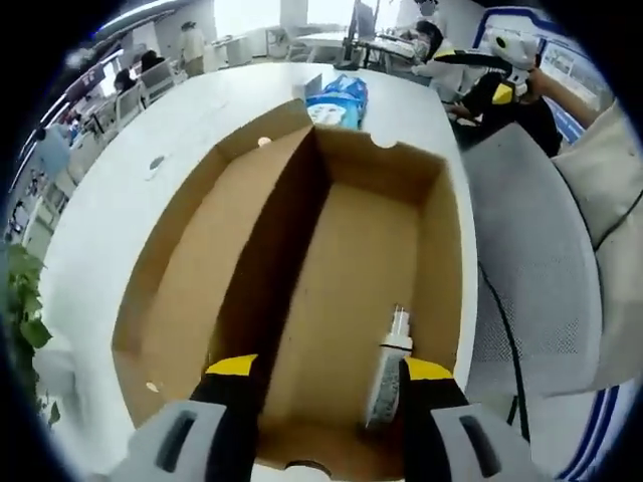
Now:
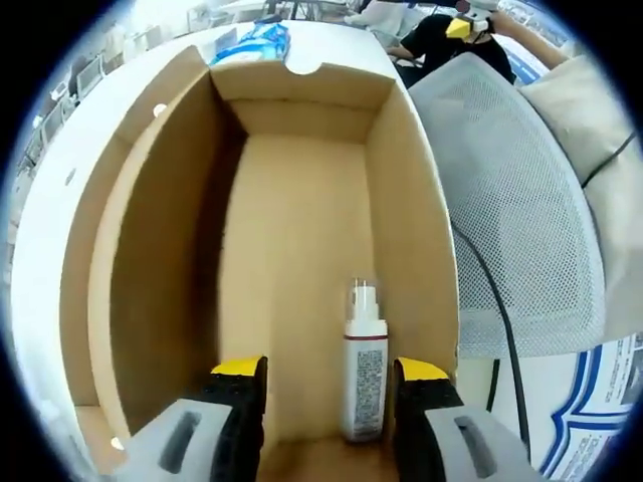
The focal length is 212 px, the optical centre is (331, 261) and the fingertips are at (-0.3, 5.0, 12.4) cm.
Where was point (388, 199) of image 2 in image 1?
[430, 251]
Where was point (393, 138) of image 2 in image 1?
[439, 208]
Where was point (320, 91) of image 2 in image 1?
[393, 161]
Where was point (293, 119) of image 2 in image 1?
[370, 178]
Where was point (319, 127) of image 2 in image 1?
[388, 186]
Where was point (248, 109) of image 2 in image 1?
[336, 162]
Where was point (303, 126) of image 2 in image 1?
[376, 183]
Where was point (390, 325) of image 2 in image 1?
[415, 342]
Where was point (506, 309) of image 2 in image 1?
[517, 350]
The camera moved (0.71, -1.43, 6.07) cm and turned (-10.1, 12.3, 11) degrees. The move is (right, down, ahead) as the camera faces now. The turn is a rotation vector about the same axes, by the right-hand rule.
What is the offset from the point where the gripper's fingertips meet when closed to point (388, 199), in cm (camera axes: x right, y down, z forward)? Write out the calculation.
Same point in image 1: (430, 251)
Lens distortion: too large to triangulate
Estimated depth ≈ 15.0 cm
Right of the camera ≈ 4.3 cm
Down from the camera ≈ -4.6 cm
From the fingertips = (right, down, depth) - fingertips = (4.3, -4.6, 15.0) - (-0.3, 5.0, 12.4) = (4.6, -9.6, 2.6) cm
Between the fingers? no
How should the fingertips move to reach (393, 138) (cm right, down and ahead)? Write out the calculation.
Same point in image 1: (439, 208)
Lens distortion: too large to triangulate
Estimated depth ≈ 13.6 cm
Right of the camera ≈ 4.7 cm
Down from the camera ≈ -9.3 cm
From the fingertips = (right, down, depth) - fingertips = (4.7, -9.3, 13.6) - (-0.3, 5.0, 12.4) = (5.0, -14.3, 1.2) cm
Between the fingers? no
